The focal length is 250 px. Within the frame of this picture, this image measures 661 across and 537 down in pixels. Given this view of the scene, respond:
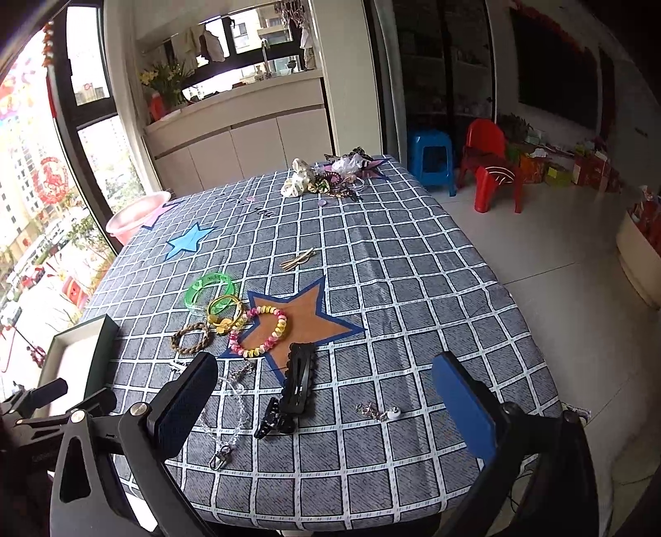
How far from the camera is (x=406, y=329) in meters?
0.255

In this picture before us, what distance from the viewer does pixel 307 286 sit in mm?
325

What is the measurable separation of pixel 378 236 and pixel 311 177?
23.0cm

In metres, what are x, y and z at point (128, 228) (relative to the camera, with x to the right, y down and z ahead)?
(-0.891, -0.244, 0.889)

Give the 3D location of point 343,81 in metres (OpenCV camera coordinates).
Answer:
(0.104, -1.033, 1.009)

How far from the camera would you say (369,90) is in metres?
1.048

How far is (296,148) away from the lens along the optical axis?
1360 millimetres

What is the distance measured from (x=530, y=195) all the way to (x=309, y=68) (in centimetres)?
191.7

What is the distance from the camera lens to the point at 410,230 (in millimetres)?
386

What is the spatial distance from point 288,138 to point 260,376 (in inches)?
56.18

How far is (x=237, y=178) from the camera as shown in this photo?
4.746 feet

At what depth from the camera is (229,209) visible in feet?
1.767

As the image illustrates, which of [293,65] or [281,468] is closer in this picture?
[281,468]

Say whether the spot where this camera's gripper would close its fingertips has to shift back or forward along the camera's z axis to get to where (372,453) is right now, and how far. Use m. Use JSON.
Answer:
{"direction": "forward", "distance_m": 0.047}

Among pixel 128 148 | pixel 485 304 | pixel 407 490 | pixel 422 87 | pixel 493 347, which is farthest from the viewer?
pixel 422 87

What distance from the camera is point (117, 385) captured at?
242mm

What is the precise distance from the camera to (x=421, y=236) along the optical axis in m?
0.371

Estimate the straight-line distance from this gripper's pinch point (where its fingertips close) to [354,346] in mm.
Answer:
130

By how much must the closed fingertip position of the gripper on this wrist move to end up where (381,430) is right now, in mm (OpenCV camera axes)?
(48, 91, 60)

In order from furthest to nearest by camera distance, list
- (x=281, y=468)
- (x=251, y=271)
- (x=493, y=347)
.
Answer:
(x=251, y=271), (x=493, y=347), (x=281, y=468)

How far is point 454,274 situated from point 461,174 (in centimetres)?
158.1

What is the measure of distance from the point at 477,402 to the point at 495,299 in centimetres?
25.0

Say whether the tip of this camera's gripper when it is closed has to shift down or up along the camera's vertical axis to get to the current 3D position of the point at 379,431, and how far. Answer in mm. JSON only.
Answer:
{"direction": "down", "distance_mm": 92}

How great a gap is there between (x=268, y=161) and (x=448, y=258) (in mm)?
1379

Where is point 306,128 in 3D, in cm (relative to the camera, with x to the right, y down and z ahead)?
(-10.1, -89.2, 127.9)

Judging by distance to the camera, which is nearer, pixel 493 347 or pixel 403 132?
pixel 493 347
